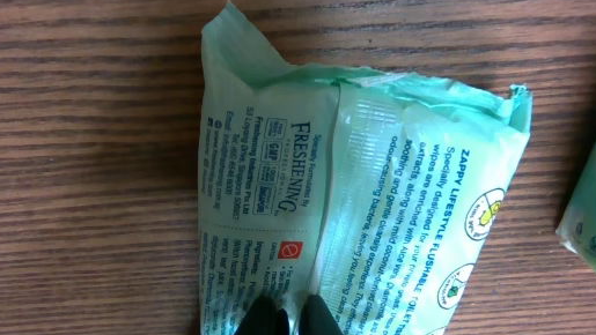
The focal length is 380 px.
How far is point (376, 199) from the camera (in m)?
0.080
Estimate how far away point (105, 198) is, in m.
0.112
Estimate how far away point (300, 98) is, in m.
0.072
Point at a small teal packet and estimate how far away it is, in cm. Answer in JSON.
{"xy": [359, 158], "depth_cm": 7.6}
